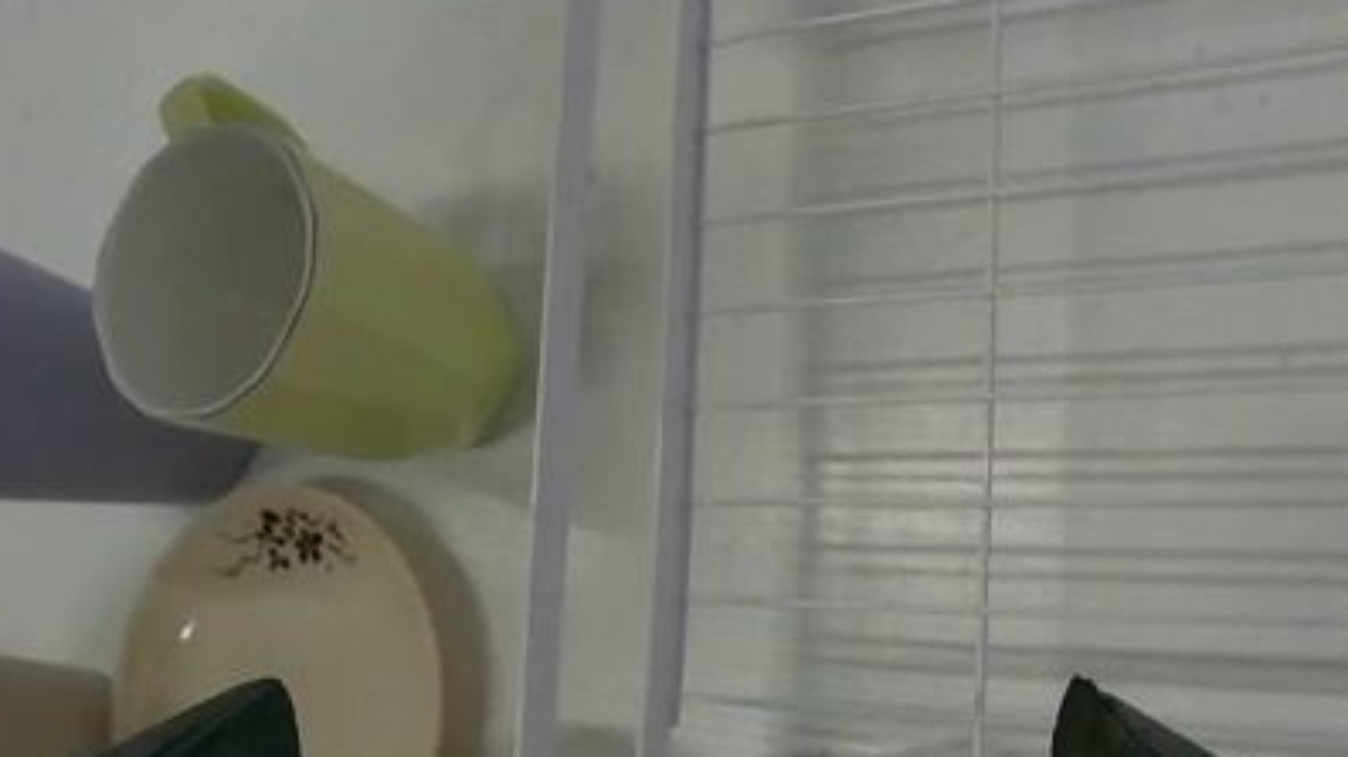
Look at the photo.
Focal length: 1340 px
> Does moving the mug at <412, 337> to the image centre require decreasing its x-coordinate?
no
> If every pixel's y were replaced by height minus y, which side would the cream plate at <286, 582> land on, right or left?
left
